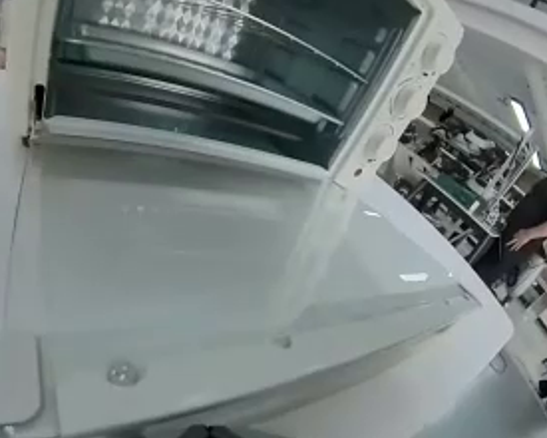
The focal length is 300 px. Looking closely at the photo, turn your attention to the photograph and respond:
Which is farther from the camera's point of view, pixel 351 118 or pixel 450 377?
pixel 351 118

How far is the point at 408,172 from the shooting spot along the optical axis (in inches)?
80.51

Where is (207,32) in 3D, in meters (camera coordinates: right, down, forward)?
(-0.084, -0.280, 0.421)

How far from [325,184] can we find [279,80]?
18.1 cm

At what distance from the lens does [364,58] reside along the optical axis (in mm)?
348

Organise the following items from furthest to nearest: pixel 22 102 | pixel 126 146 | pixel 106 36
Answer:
pixel 106 36
pixel 126 146
pixel 22 102

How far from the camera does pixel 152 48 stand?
36.0 centimetres

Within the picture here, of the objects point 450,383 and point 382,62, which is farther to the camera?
point 382,62

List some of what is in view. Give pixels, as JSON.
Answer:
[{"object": "wire rack", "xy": [221, 8]}]

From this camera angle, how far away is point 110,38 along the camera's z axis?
0.32 m

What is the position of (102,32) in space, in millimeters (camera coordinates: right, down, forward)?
(-198, -247, 322)

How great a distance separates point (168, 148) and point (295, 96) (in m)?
0.24

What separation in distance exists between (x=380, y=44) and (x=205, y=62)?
0.757 feet

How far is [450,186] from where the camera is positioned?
2000 mm

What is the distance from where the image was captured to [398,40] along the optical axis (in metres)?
0.32

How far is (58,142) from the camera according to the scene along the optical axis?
195 mm

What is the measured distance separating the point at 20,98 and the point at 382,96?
13.62 inches

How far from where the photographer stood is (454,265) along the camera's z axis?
508mm
